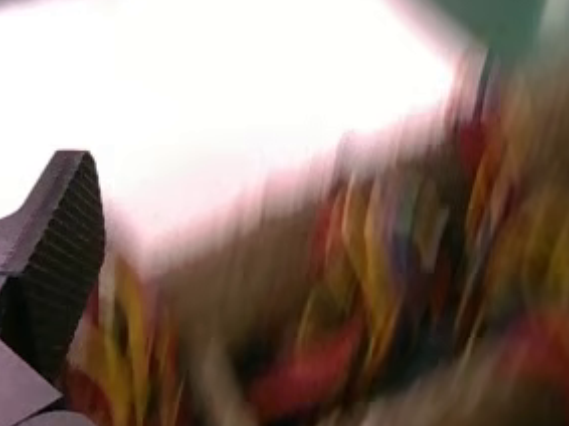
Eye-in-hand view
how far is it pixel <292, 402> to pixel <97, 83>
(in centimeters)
60.5 centimeters
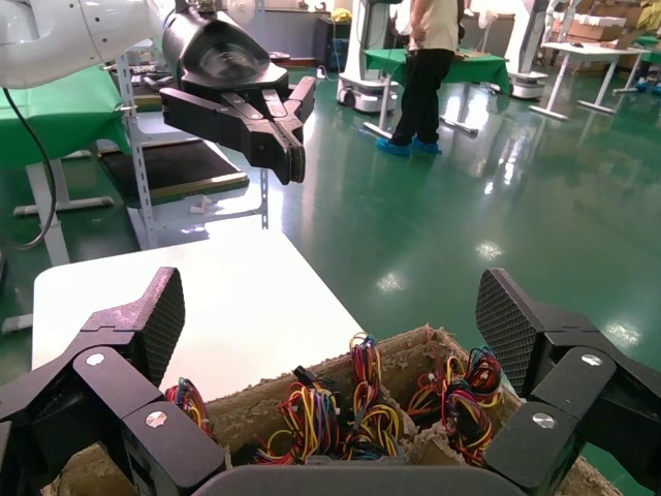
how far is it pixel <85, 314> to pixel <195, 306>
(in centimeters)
21.3 centimeters
